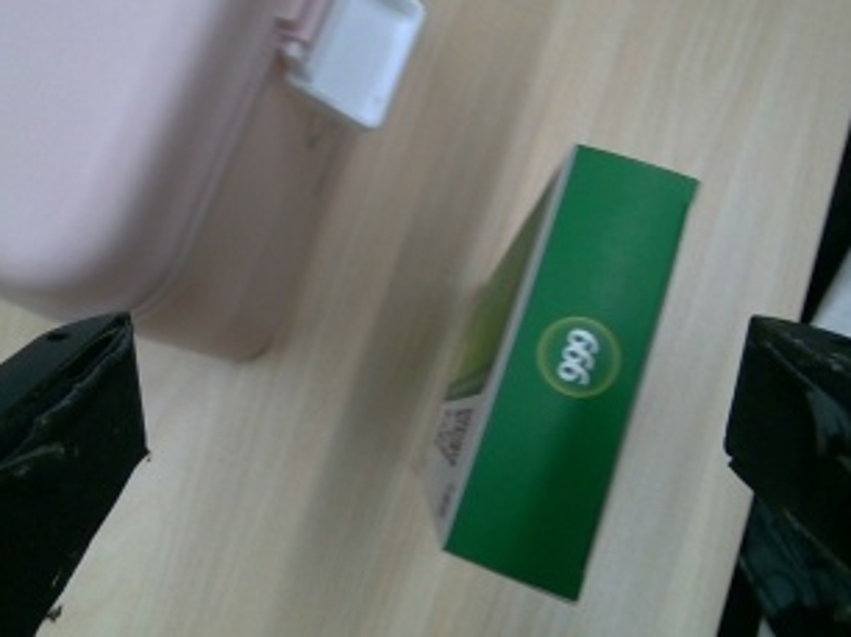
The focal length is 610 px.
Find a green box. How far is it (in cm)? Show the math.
Location: (568, 310)
Opposite edges: (491, 568), (610, 154)
Size in the image = √((610 − 491)² + (568 − 154)²) = 431 px
Physical size ≈ 9.1 cm
Depth = focal length × physical size / size in the image = 610 × 9.1 / 431 = 12.9 cm
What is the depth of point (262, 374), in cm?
27.4
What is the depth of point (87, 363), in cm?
7.9
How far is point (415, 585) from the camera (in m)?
0.251
